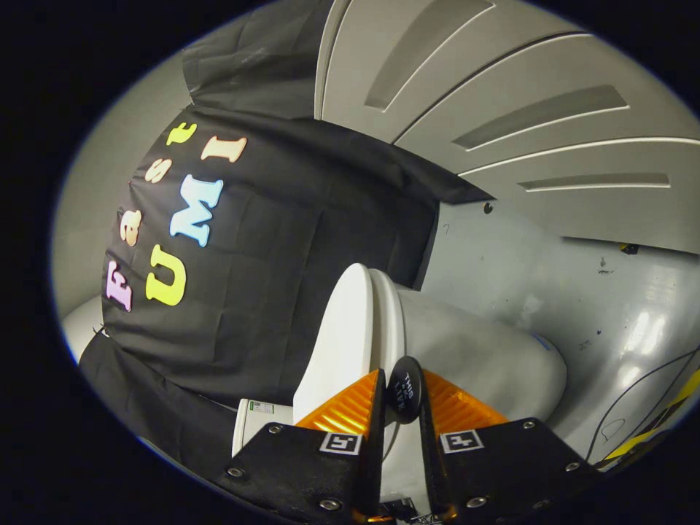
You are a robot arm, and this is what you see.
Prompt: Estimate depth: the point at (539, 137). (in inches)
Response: 5.6

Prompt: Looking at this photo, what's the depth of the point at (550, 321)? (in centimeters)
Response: 37.8

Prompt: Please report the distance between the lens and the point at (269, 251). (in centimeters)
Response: 109.3

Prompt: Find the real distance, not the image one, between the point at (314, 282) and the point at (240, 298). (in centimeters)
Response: 39.0

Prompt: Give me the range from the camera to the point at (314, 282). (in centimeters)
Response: 109.5

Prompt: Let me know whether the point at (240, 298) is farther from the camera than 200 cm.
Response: no

